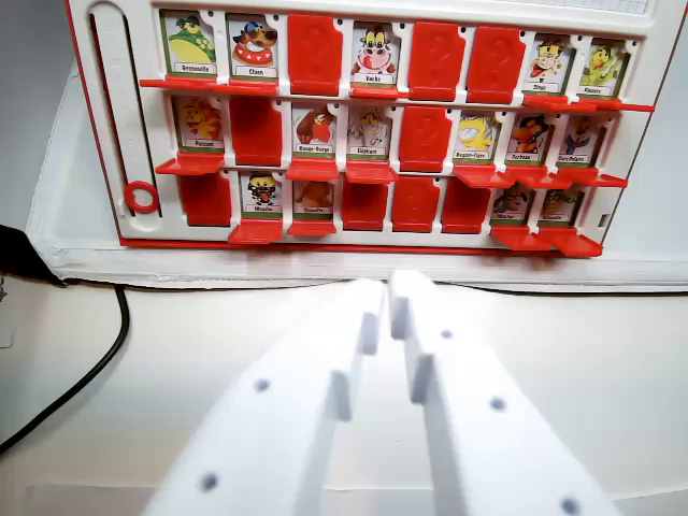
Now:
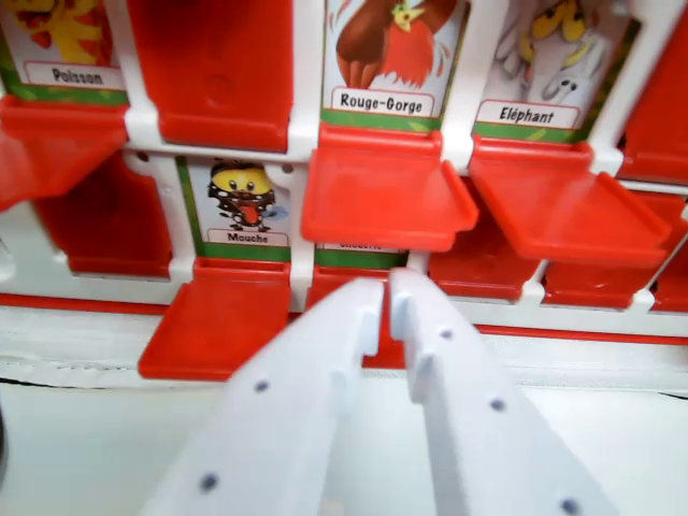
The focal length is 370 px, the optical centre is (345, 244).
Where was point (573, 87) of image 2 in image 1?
[380, 140]
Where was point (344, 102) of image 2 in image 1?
[300, 149]
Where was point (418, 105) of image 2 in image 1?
[327, 149]
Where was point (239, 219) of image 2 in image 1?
[260, 200]
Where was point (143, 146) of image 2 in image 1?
[229, 166]
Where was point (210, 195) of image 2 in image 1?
[248, 188]
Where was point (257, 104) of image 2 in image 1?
[270, 149]
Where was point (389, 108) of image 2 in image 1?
[317, 150]
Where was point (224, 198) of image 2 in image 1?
[254, 190]
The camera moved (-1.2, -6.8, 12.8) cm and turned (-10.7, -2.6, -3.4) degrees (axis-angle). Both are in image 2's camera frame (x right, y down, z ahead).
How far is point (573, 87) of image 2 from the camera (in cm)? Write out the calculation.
Same point in image 1: (380, 140)
Lens distortion: small
Without the rotation = (380, 140) rotated by (10.7, 2.6, 3.4) degrees = (409, 63)
Disparity in x = 409 − 573 = -164 px
Pixels from centre = 409 − 345 = 64 px
Depth = (focal length × move right − pixels from centre × move ahead) / disparity = (370 × (-1.2) − 64 × 12.8) / (-164) = (-444 − 819.2) / (-164) = -1263.2 / (-164) = 7.7 cm
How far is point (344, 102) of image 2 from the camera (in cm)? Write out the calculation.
Same point in image 1: (300, 149)
Lens distortion: small
Without the rotation = (300, 149) rotated by (10.7, 2.6, 3.4) degrees = (323, 69)
Disparity in y = 69 − 102 = -33 px
Pixels from centre = 69 − 244 = -175 px
Depth = (focal length × move down − pixels from centre × move ahead) / disparity = (370 × (-6.8) − (-175) × 12.8) / (-33) = (-2516 − (-2240)) / (-33) = -276 / (-33) = 8.4 cm
